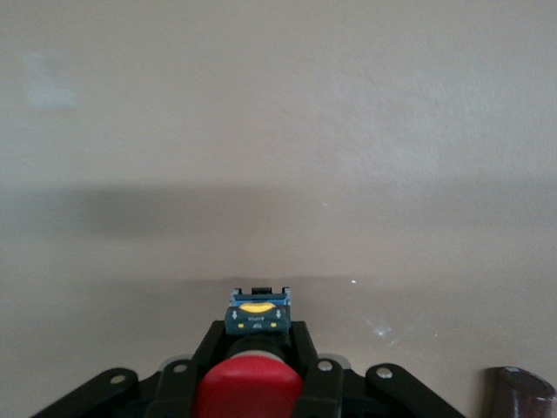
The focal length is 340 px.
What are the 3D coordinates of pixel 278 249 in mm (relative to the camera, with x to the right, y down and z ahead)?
(-1, 22, 201)

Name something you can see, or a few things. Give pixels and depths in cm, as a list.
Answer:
- red button (249, 390): 9.6 cm

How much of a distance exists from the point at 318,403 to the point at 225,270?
0.13 m

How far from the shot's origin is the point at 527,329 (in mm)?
215

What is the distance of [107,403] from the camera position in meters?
0.09

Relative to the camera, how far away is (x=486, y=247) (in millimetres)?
206

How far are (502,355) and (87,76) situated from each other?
0.996 feet

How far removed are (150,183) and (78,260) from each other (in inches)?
2.52

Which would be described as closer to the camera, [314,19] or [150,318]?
[314,19]

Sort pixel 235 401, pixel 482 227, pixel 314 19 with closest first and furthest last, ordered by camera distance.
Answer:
pixel 235 401, pixel 314 19, pixel 482 227

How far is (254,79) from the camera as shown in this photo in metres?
0.19

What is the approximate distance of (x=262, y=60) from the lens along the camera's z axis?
0.18 metres

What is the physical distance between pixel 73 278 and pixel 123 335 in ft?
0.15

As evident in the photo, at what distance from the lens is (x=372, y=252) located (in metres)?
0.20

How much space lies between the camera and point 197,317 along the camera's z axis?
0.21 meters

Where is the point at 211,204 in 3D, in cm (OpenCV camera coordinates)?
(-4.1, -0.5, 19.6)

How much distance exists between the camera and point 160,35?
182mm

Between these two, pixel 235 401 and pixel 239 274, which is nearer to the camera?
pixel 235 401
